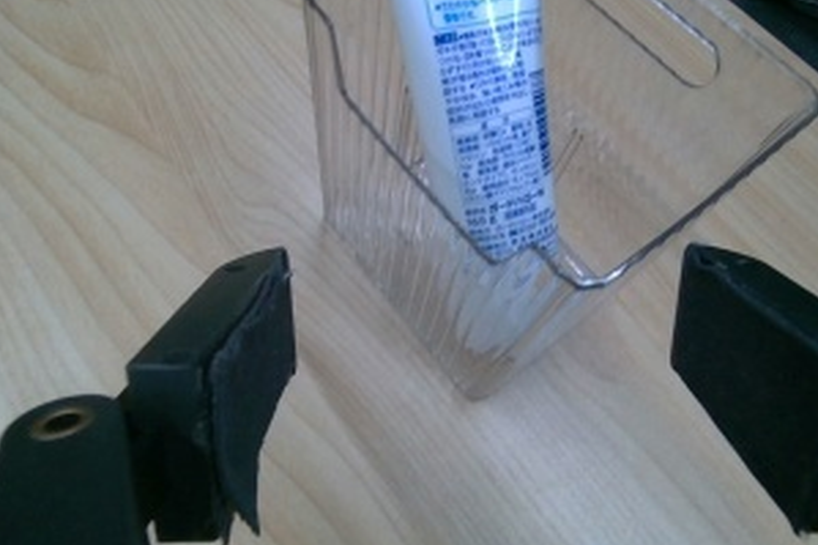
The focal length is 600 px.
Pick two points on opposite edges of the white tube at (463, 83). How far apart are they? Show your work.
Actual size ≈ 3.8 cm
Edges: (411, 87), (542, 79)
Size in pixels = √((542 − 411)² + (87 − 79)²) = 131 px
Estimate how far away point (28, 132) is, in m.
0.240
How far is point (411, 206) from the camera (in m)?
0.165
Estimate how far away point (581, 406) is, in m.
0.221
